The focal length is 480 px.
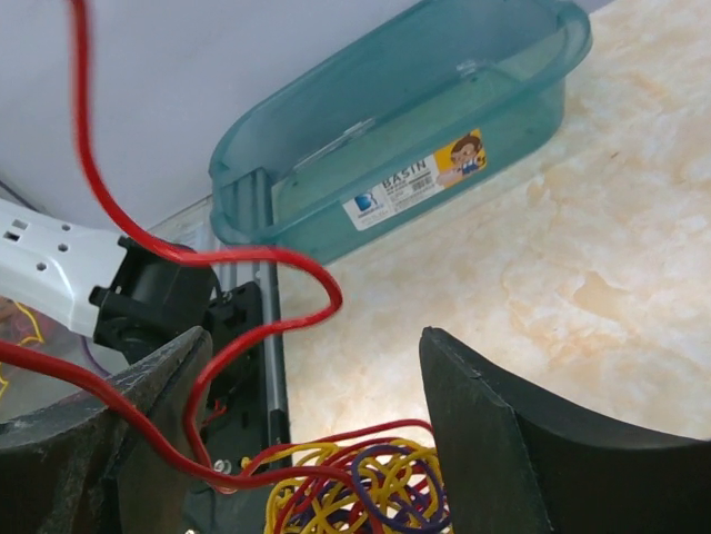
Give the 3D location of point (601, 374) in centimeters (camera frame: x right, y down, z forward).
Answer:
(14.9, 6.5, 29.8)

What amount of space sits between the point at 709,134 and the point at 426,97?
0.288m

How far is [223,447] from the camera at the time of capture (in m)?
0.377

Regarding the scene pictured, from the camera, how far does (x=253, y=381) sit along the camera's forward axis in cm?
40.7

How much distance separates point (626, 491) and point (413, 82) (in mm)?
569

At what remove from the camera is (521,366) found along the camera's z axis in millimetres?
323

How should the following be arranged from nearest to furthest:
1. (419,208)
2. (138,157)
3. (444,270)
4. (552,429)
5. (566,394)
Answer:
(552,429)
(566,394)
(444,270)
(419,208)
(138,157)

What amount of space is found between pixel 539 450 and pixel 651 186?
1.182 ft

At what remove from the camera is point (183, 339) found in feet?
0.419

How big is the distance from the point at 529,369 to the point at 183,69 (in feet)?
1.574

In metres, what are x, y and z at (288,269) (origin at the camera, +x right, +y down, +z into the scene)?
(-0.070, 0.003, 0.493)

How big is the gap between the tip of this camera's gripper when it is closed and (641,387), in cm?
22.8

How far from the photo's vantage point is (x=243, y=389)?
1.326ft

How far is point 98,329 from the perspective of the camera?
1.035 ft

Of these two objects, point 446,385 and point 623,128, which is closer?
point 446,385

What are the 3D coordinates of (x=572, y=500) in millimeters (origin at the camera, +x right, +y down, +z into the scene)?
(27, 29, 61)

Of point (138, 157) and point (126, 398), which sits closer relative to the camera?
point (126, 398)

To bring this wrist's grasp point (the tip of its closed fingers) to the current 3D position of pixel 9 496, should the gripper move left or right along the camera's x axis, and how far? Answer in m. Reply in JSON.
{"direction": "left", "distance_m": 0.027}

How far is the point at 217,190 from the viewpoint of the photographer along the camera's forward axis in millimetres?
484

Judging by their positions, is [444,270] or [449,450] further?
[444,270]

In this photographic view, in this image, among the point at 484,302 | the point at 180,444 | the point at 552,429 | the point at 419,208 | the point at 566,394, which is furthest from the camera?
the point at 419,208

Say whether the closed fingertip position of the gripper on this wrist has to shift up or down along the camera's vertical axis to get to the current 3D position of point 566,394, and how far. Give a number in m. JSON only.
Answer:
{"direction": "down", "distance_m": 0.056}

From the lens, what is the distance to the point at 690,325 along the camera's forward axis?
293 mm

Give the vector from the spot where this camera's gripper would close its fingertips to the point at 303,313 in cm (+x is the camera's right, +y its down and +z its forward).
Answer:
(-3.6, 2.0, 28.8)

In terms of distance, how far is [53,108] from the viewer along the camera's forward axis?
1.774 feet

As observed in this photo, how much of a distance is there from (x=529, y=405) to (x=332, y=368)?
31.4 centimetres

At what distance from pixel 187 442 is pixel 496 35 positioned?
0.534m
